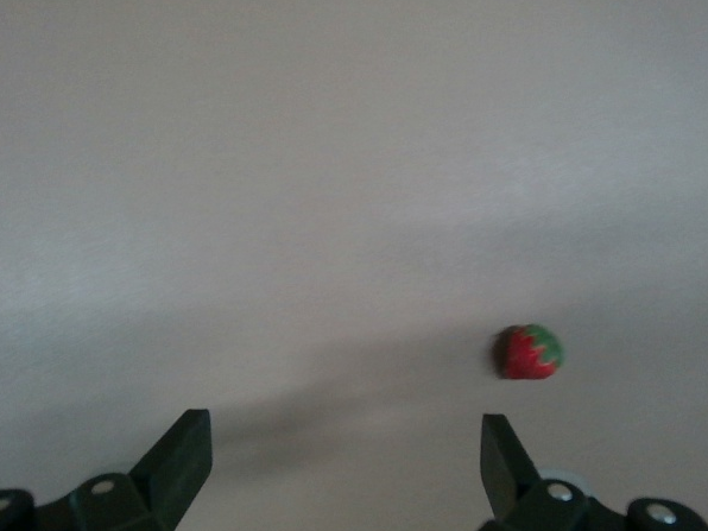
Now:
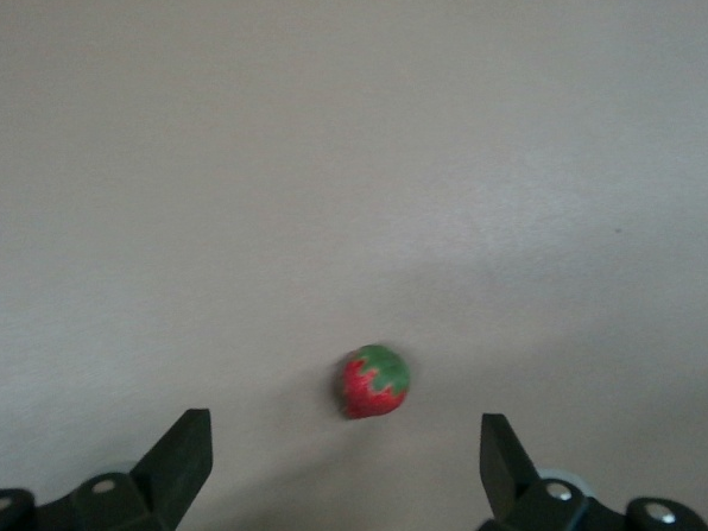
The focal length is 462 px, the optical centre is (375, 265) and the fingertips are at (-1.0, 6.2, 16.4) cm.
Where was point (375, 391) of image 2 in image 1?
[543, 362]
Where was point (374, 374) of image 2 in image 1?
[544, 350]
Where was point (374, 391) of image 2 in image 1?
[541, 363]
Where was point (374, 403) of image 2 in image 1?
[539, 371]
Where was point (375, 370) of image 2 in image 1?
[544, 346]
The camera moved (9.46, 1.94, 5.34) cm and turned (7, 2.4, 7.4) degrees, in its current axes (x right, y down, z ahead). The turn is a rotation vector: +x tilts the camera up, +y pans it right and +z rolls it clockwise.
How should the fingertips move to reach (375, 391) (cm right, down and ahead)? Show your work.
Same point in image 1: (543, 362)
Lens distortion: small
Without the rotation = (543, 362) rotated by (-7, -2.4, -7.4) degrees = (541, 399)
Parallax in x = 541 - 375 = 166 px
Pixels from centre = 541 - 375 = 166 px
Depth = (focal length * move right - pixels from centre * move ahead) / parallax = (462 * 9.46 - 166 * 5.34) / 166 = (4370.52 - 886.44) / 166 = 3484.08 / 166 = 21.0 cm
Right of the camera = (x - centre x) * depth / focal length = (375 - 375) * 21.0 / 462 = 0.0 cm
Down from the camera = (y - centre y) * depth / focal length = (391 - 265) * 21.0 / 462 = 5.7 cm
From the fingertips = (right, down, depth) - fingertips = (0.0, 5.7, 21.0) - (-1.0, 6.2, 16.4) = (1.0, -0.5, 4.6) cm
If I closed now, would that point be between the fingertips? no
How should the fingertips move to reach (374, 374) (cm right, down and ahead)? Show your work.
Same point in image 1: (544, 350)
Lens distortion: small
Without the rotation = (544, 350) rotated by (-7, -2.4, -7.4) degrees = (540, 386)
Parallax in x = 540 - 374 = 166 px
Pixels from centre = 540 - 375 = 165 px
Depth = (focal length * move right - pixels from centre * move ahead) / parallax = (462 * 9.46 - 165 * 5.34) / 166 = (4370.52 - 881.1) / 166 = 3489.42 / 166 = 21.0 cm
Right of the camera = (x - centre x) * depth / focal length = (374 - 375) * 21.0 / 462 = 0.0 cm
Down from the camera = (y - centre y) * depth / focal length = (374 - 265) * 21.0 / 462 = 5.0 cm
From the fingertips = (right, down, depth) - fingertips = (0.0, 5.0, 21.0) - (-1.0, 6.2, 16.4) = (1.0, -1.2, 4.6) cm
If I closed now, would that point be between the fingertips? no
